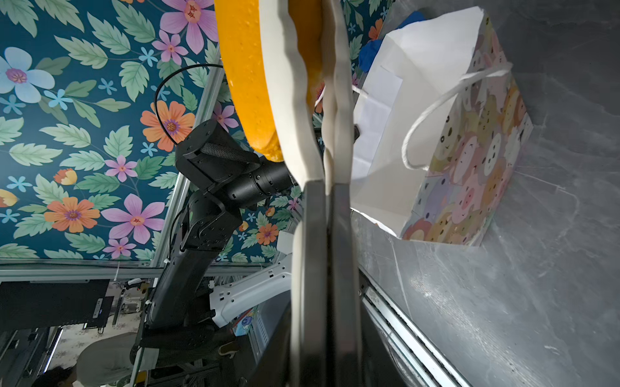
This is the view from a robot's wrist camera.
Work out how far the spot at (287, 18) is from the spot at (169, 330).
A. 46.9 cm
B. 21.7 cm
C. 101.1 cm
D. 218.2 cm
A
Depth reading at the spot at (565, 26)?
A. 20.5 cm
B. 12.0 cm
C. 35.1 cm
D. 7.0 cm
C
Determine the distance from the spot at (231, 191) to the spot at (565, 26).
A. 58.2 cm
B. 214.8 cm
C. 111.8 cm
A
